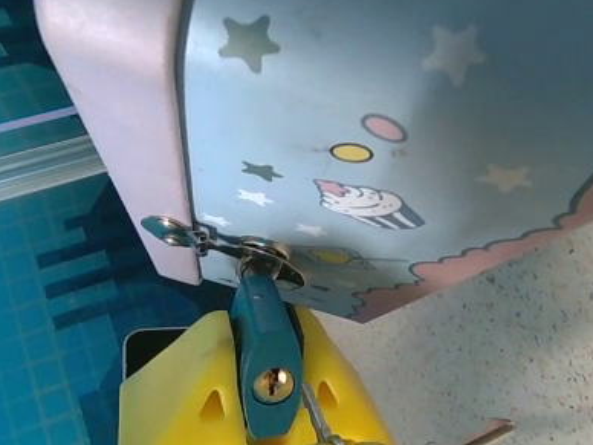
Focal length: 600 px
The distance from the camera to the surface at x=115, y=272 is eighty centimetres.
The distance from the camera to the surface at x=311, y=393 is twelve centimetres.
From where the picture was taken, the surface at x=16, y=295 is about seventy-eight centimetres away.
For the surface at x=549, y=246 versus the surface at x=298, y=282, the deeper object is the surface at x=549, y=246.
